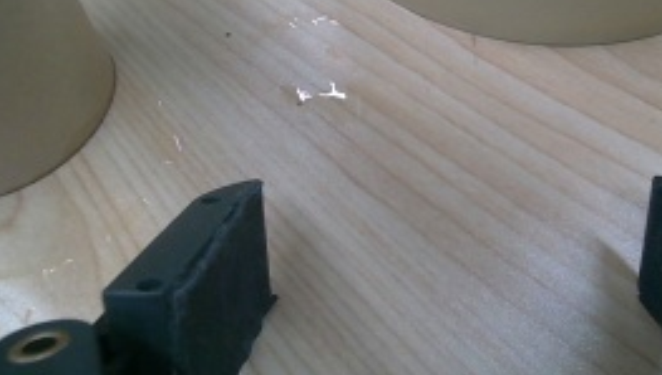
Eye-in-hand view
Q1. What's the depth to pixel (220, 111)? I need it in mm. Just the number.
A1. 130

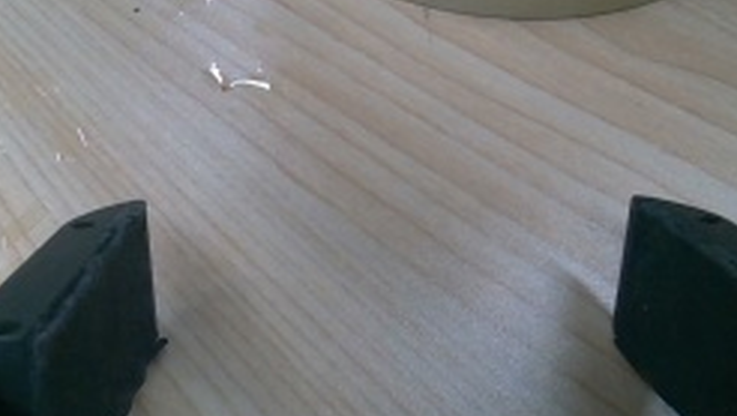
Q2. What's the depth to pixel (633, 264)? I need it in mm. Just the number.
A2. 87

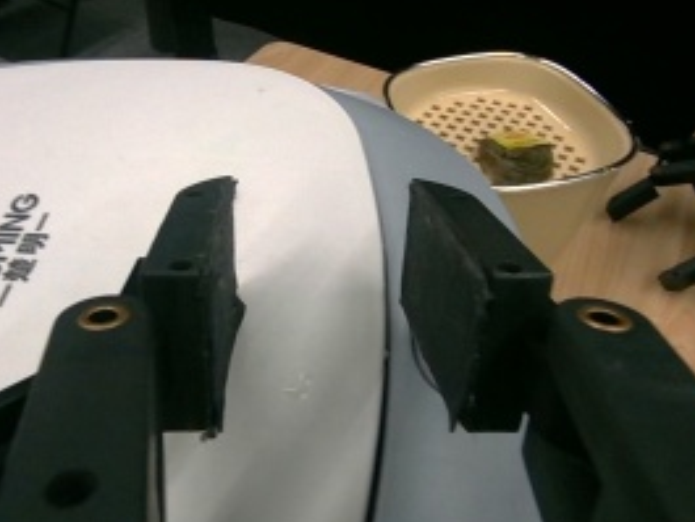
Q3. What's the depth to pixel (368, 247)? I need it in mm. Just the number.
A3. 128

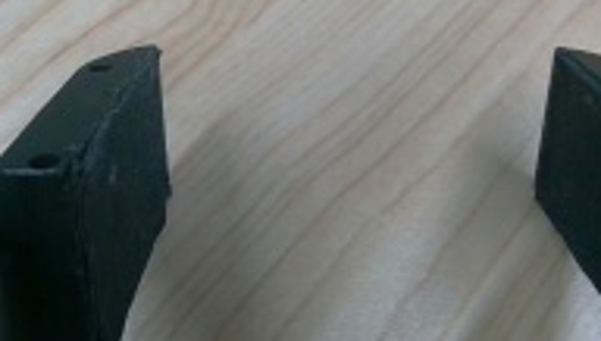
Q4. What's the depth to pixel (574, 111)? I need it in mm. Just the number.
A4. 82

